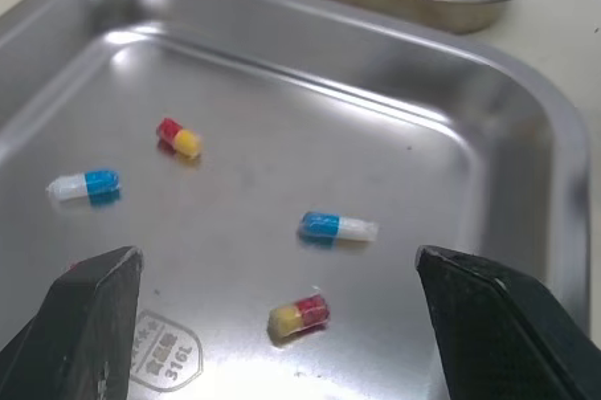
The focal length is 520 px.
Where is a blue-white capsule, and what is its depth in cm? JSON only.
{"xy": [317, 225], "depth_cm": 16.5}
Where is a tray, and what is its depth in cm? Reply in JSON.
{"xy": [331, 106], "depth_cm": 20.9}
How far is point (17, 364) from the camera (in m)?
0.06
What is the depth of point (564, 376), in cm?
6.1
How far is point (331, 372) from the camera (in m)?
0.14
